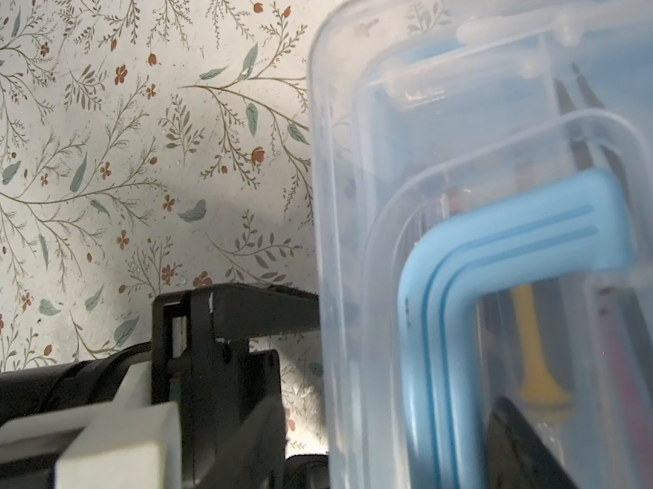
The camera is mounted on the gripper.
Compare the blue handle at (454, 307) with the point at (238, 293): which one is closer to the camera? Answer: blue handle at (454, 307)
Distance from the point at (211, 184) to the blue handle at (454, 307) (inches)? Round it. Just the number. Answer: 10
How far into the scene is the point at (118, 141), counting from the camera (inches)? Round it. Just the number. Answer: 14
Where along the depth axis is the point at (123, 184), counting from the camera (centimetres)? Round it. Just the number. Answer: 36
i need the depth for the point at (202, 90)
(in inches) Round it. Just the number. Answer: 12
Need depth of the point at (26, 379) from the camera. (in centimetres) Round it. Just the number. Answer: 21
